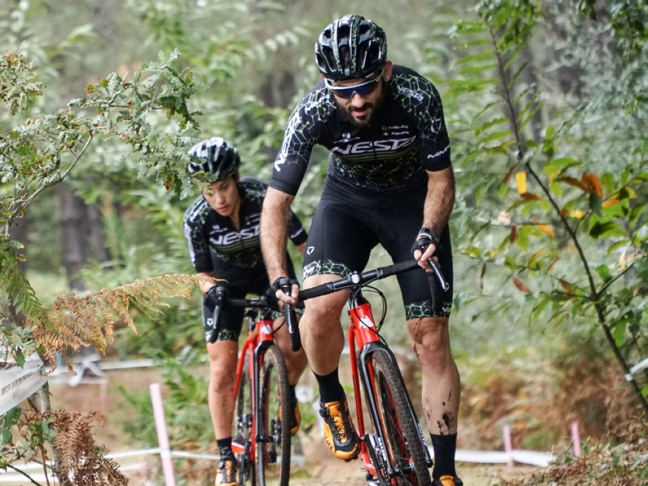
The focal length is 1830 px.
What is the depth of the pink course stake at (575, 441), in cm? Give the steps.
Endpoints: (573, 421), (578, 458)
True size: about 36.1 cm
Apparent size = sqrt((578 - 573)^2 + (458 - 421)^2) = 37 px
Depth = focal length * true size / apparent size = 1830 * 36.1 / 37 = 1785.5 cm
